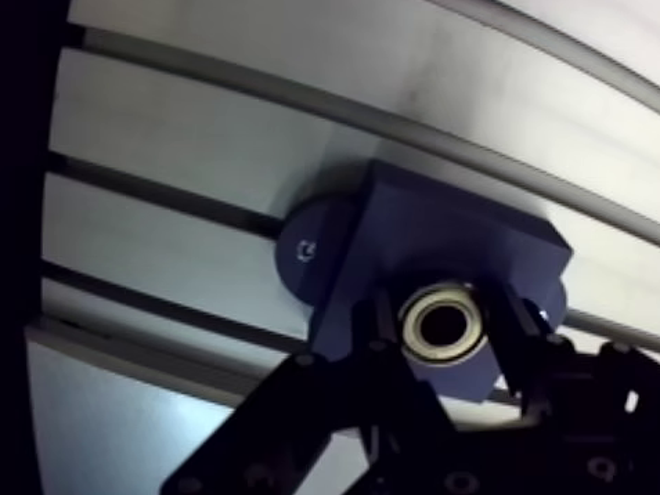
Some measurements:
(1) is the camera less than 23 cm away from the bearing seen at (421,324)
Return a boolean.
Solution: True
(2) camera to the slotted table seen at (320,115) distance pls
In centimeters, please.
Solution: 17.9
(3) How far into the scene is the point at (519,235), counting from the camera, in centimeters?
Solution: 17.1
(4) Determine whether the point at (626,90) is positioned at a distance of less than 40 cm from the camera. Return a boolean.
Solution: True
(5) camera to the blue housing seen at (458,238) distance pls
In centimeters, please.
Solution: 17.1
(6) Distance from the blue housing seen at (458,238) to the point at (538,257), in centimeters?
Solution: 3.1
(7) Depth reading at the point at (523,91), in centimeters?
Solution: 17.1
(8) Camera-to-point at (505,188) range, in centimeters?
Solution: 18.8
